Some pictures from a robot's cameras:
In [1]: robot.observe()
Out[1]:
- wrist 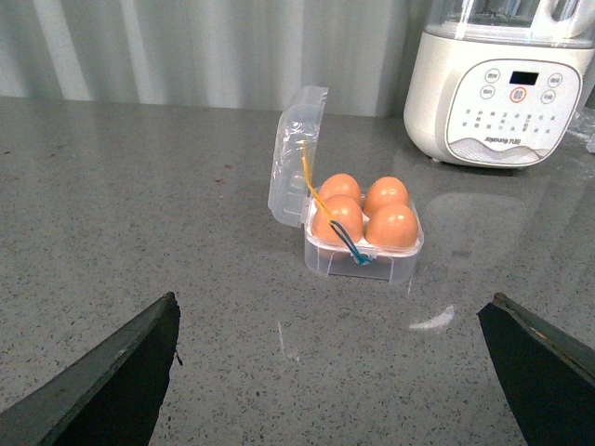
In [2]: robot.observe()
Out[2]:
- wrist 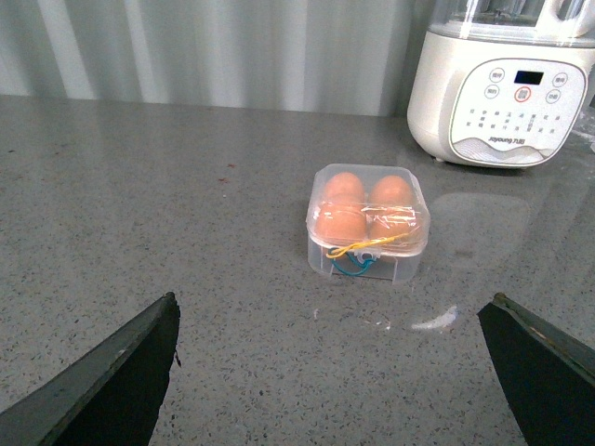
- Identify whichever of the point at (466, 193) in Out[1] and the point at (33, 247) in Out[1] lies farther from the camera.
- the point at (466, 193) in Out[1]
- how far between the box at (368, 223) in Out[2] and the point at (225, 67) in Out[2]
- about 56.1 cm
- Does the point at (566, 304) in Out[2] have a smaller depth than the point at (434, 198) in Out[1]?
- yep
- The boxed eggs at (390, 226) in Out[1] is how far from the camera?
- about 29.3 cm
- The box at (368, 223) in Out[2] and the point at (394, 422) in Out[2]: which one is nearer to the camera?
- the point at (394, 422) in Out[2]
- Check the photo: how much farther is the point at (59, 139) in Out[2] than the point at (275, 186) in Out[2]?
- about 10.6 cm
